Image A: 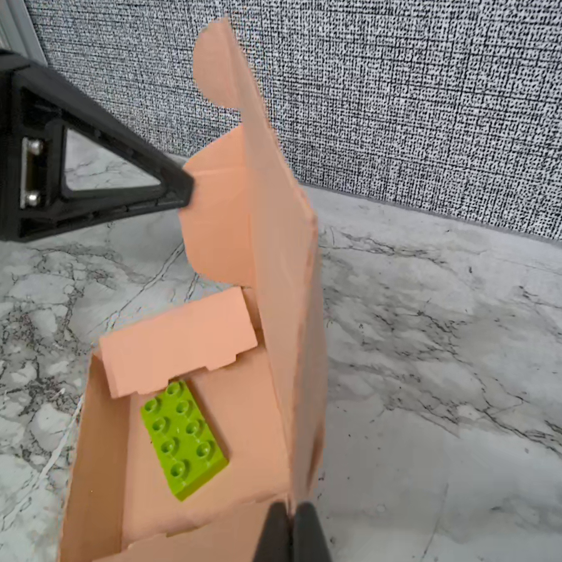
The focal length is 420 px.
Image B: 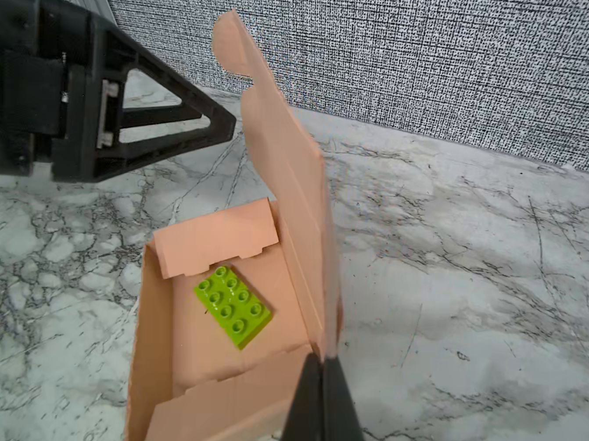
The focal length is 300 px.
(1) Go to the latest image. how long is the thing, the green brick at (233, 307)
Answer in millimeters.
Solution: 61 millimeters
